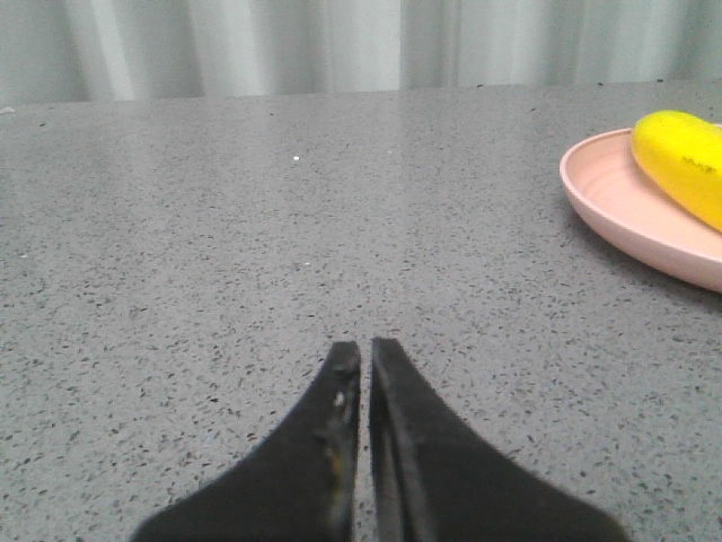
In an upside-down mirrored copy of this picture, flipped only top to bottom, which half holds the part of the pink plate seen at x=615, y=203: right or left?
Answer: Right
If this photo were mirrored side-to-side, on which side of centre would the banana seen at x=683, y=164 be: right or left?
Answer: Left
